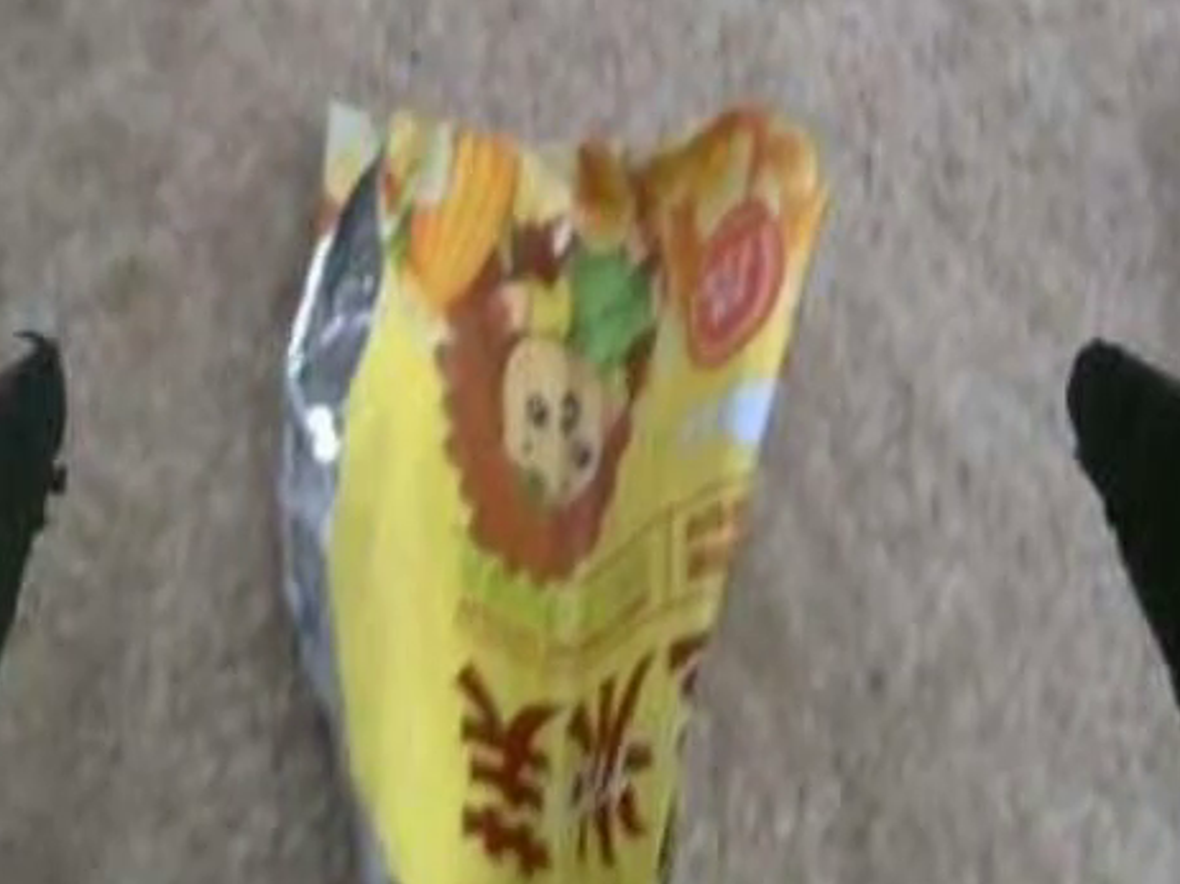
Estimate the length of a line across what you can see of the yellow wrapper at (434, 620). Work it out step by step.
Actual size ≈ 5.3 cm
Edge pixels: (287, 595), (697, 667)
Size in pixels = √((697 − 287)² + (667 − 595)²) = 416 px
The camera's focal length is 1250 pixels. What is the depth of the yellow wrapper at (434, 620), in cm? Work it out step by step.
Depth = focal length × actual size / size in pixels = 1250 × 5.3 / 416 = 15.9 cm
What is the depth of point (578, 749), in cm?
15.7
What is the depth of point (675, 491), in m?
0.160
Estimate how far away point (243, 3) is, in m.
0.203
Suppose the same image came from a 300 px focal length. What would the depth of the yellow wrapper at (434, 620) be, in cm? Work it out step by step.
Depth = focal length × actual size / size in pixels = 300 × 5.3 / 416 = 3.8 cm
